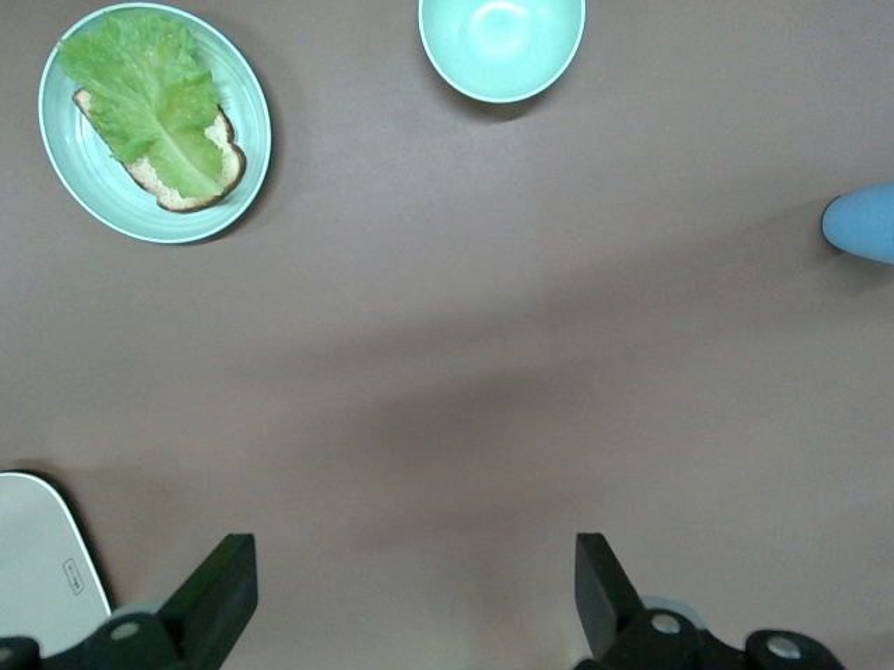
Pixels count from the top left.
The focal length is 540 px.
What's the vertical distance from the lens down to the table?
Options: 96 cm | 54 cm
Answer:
54 cm
